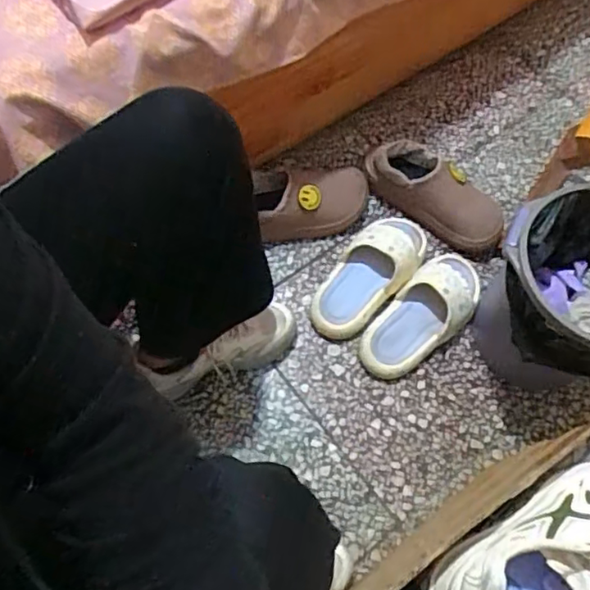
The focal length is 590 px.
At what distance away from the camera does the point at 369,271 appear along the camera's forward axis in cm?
95.9

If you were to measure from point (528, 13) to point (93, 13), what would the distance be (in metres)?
1.036

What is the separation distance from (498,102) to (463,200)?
35.7 centimetres

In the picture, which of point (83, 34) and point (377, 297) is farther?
point (377, 297)

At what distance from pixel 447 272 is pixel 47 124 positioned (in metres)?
0.600

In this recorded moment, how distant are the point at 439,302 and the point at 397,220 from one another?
0.187 meters

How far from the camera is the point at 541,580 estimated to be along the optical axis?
52.0 centimetres

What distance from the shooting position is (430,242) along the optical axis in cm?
102.6

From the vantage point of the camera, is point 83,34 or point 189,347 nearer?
point 83,34

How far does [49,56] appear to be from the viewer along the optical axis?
65.8 centimetres

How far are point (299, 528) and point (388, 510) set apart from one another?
47.2 cm

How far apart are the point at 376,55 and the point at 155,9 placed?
752mm

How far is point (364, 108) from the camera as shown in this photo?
3.867 feet

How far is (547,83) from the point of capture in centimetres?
123.2

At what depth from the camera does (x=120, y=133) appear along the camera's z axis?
667mm

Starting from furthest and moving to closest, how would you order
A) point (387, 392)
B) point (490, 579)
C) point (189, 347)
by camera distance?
1. point (387, 392)
2. point (189, 347)
3. point (490, 579)

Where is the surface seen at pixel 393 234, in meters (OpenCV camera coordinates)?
(0.159, -0.097, 0.950)

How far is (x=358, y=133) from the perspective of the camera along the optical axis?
116.2 cm

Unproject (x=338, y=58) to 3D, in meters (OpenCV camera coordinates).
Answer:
(0.075, -0.414, 1.033)

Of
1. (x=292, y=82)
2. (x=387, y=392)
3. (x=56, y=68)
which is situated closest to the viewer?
(x=56, y=68)

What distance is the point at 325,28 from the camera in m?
0.835

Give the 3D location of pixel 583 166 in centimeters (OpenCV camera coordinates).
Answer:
(51.8, -23.0, 105.8)

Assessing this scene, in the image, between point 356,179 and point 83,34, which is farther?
point 356,179
